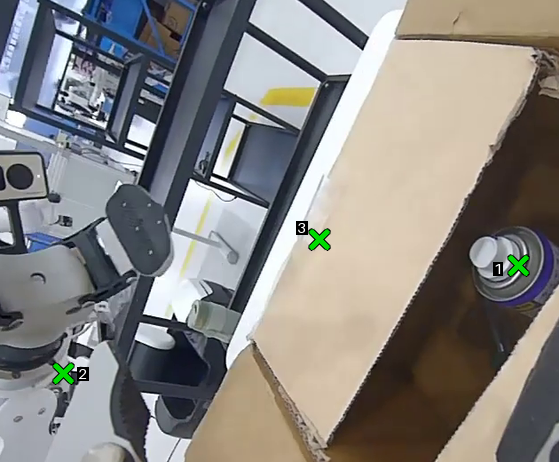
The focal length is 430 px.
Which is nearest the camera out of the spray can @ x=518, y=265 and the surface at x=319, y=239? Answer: The spray can @ x=518, y=265
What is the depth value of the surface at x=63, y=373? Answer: Approx. 38.6 cm
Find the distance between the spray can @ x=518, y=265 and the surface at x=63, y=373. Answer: Approx. 37.0 cm
